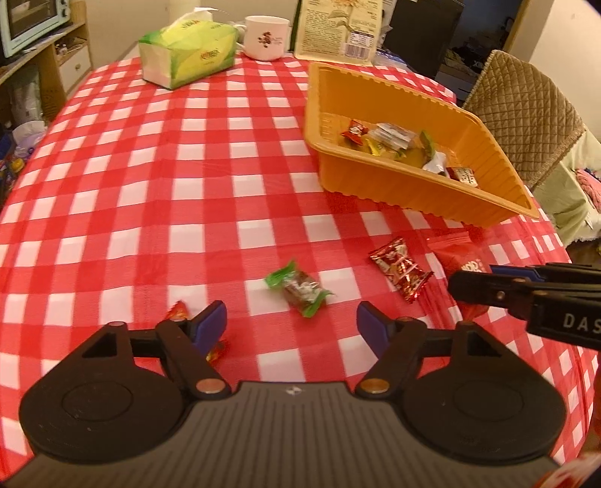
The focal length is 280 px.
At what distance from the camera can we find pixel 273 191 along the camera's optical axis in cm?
25.5

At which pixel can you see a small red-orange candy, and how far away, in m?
[176,311], 0.163 m

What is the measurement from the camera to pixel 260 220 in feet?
0.767

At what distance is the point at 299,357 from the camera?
6.81 inches

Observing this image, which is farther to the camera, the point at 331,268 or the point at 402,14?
the point at 402,14

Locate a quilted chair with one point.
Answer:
(526, 112)

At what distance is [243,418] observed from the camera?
0.162 ft

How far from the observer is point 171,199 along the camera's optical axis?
0.758 ft

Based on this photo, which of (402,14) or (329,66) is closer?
(329,66)

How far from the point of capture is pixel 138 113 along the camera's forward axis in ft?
1.003

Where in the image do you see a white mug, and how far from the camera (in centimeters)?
(265, 38), 41.0 centimeters

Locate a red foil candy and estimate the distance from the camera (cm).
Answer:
[400, 268], 21.2 cm

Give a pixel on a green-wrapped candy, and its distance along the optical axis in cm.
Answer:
(298, 289), 18.8 cm

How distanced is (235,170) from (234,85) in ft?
0.657

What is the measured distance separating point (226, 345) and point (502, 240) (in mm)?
329

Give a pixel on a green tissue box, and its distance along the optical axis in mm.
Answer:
(187, 52), 317 mm

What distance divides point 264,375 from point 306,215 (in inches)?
5.43

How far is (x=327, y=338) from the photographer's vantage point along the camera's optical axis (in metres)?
0.184

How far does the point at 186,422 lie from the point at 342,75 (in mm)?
381

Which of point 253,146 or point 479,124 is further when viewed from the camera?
point 479,124

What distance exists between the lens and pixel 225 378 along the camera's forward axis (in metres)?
0.157

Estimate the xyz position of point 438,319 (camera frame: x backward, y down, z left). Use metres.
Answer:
(-0.201, 0.067, -0.119)

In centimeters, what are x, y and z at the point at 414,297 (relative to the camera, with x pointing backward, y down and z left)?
(-20.5, 4.7, -9.6)
